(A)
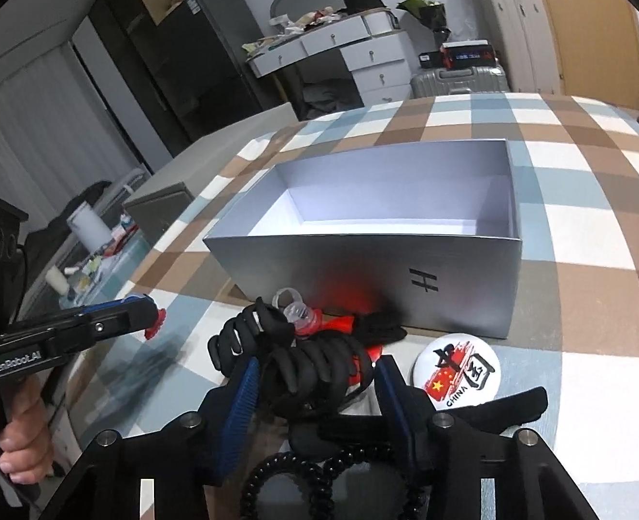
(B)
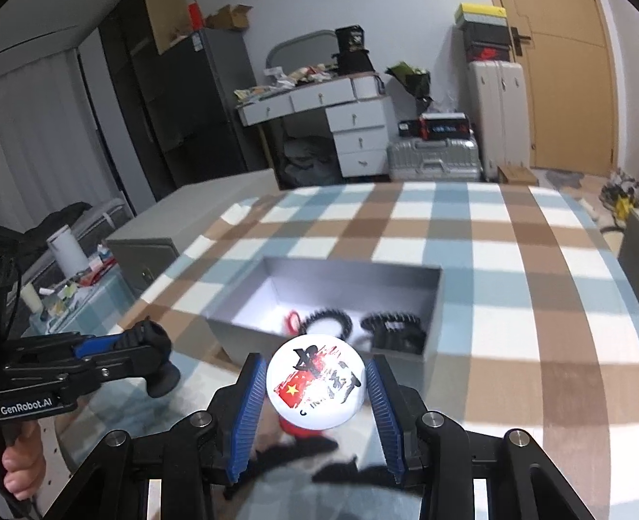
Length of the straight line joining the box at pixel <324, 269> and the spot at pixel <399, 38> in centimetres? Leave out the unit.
204.6

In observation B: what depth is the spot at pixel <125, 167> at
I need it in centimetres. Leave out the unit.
256.2

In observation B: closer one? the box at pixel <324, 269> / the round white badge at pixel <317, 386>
round white badge

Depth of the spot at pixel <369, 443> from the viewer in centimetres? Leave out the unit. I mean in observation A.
10.6

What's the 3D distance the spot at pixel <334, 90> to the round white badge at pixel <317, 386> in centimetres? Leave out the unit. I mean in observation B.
174.3

